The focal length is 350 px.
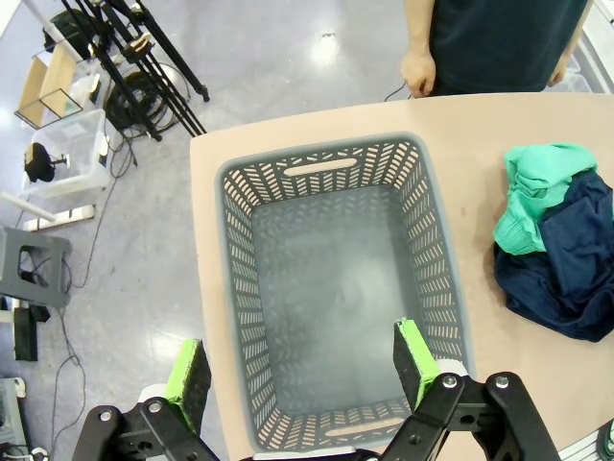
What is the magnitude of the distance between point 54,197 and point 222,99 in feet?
3.406

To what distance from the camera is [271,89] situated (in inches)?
59.44

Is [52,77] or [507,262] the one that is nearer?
[507,262]

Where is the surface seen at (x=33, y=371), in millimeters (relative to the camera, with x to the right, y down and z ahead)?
(-1409, 707, 1285)

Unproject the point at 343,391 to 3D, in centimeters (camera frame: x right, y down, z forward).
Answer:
(4.7, 19.8, 40.6)

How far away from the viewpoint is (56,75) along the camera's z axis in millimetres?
1316

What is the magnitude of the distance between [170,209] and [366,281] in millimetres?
1192

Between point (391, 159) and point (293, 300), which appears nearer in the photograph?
point (391, 159)

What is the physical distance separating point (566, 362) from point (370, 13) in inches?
72.07

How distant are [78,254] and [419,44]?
1614 millimetres

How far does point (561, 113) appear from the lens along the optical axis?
47.8 centimetres

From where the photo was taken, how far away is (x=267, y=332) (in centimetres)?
42.7

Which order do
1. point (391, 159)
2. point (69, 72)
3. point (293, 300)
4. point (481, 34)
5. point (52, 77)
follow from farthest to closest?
point (69, 72)
point (52, 77)
point (481, 34)
point (293, 300)
point (391, 159)

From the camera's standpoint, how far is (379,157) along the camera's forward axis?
0.388m

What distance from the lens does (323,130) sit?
1.611 ft

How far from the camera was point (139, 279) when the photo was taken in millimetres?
1354

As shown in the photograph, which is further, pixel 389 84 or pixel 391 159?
pixel 389 84

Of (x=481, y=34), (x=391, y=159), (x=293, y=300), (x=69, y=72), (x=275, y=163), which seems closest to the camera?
(x=275, y=163)

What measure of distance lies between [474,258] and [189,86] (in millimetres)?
1582

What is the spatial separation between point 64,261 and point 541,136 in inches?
72.87

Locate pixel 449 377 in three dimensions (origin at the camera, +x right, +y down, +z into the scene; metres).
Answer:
(0.045, 0.045, 0.096)

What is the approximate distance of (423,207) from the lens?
0.368 metres

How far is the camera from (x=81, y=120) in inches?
56.26
